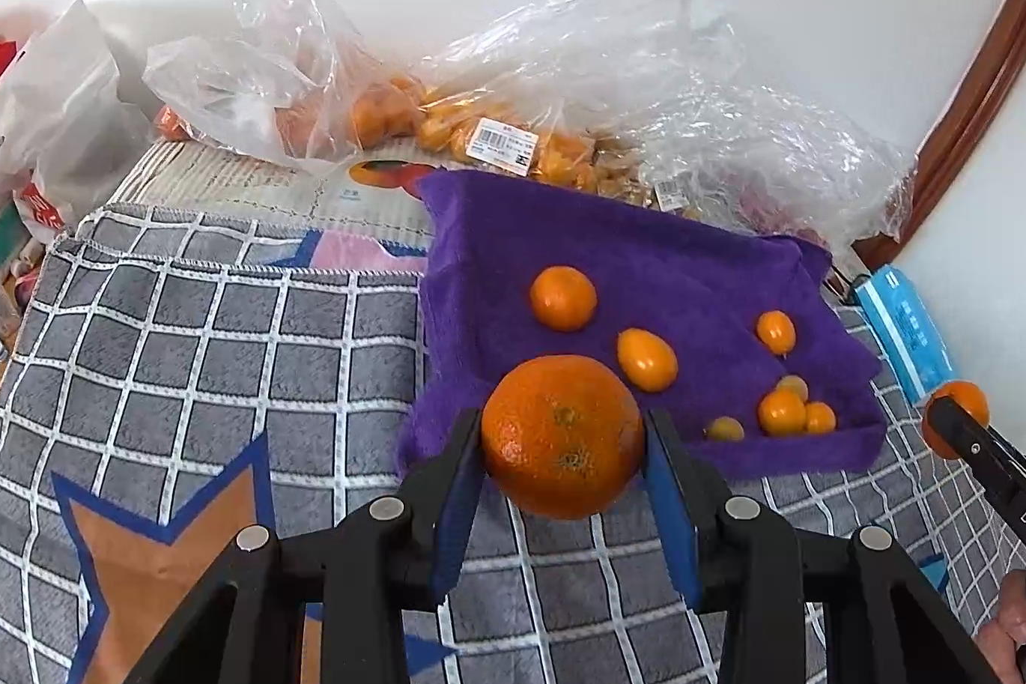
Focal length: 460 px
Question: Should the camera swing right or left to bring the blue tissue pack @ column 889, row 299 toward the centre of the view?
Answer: Right.

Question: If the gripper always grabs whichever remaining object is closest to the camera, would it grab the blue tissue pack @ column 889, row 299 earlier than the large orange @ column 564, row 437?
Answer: No.

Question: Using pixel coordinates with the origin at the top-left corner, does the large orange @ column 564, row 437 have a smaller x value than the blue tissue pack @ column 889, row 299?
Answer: Yes.

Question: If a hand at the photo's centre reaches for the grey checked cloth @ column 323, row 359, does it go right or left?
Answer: Left.

